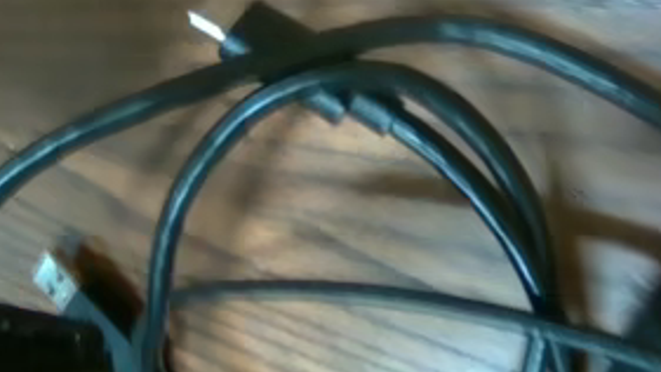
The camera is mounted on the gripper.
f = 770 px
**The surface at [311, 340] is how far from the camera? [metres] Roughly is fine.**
I'd estimate 0.17 metres.

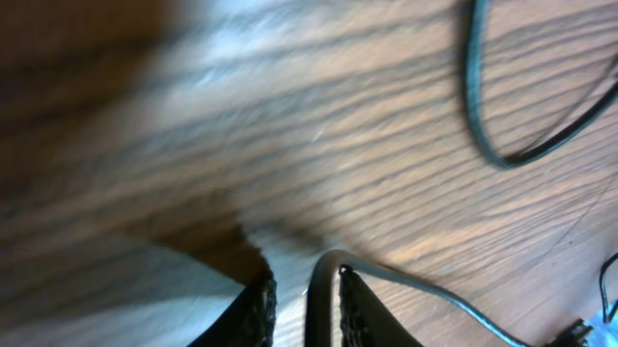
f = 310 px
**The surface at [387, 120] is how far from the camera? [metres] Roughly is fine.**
I'd estimate 0.09 metres.

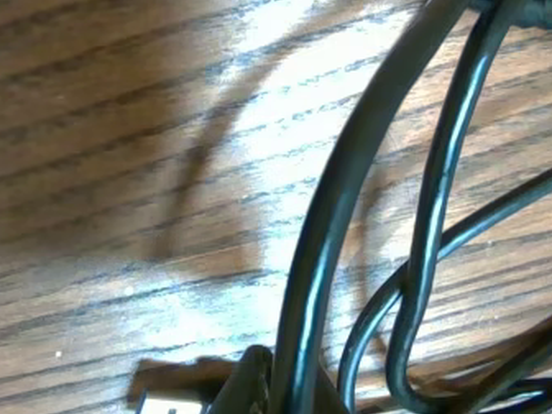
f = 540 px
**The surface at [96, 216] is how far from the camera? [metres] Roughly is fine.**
I'd estimate 0.10 metres.

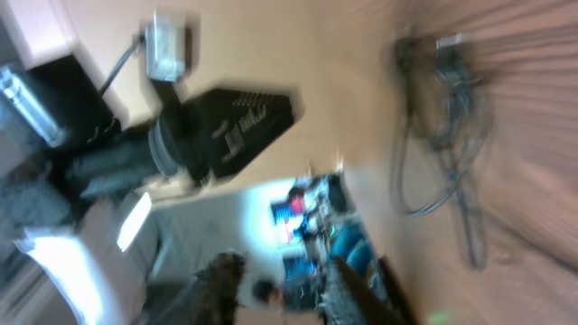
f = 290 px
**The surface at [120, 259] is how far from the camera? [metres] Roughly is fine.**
I'd estimate 0.34 metres.

